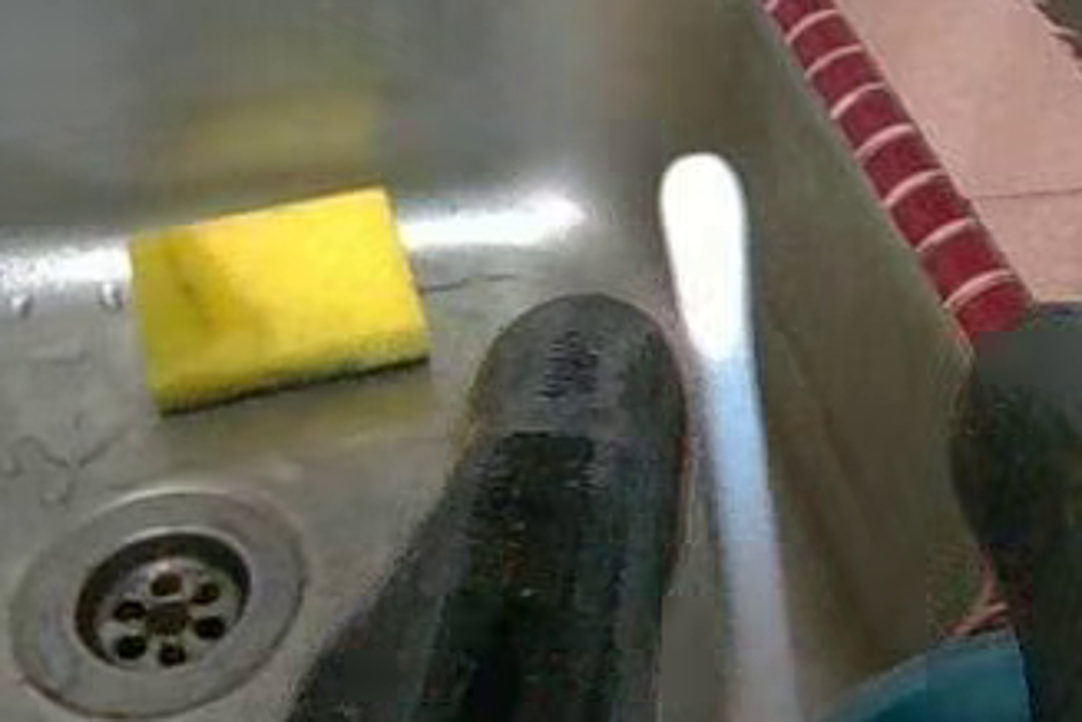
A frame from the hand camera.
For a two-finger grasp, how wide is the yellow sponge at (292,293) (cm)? 9.2cm
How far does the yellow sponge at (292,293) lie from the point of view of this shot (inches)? 18.3in
